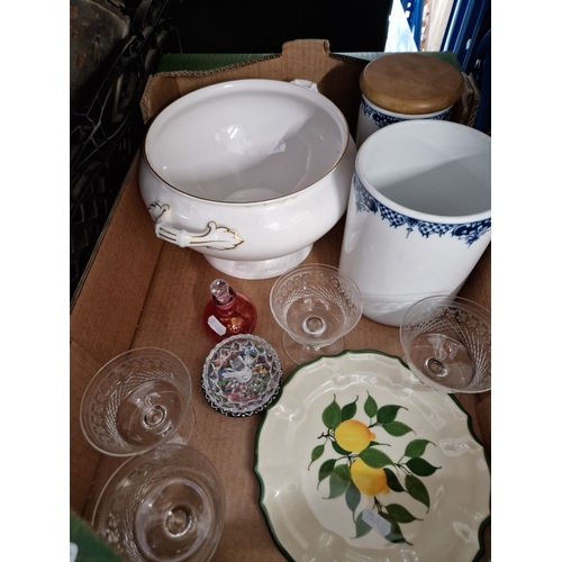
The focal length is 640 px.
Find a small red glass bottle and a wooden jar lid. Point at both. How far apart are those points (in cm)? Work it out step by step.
Small red glass bottle: pixel (227, 313), depth ≈ 70.5 cm
Wooden jar lid: pixel (411, 83), depth ≈ 69.8 cm
Difference across the image ≈ 32.1 cm
Depth difference = 70.5 − 69.8 = 0.7 cm
Total distance = √(difference across the image² + depth difference²) = √(32.1² + 0.7²) = 32.1 cm
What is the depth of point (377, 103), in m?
0.700
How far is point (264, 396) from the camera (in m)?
0.669
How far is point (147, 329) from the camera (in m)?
0.734
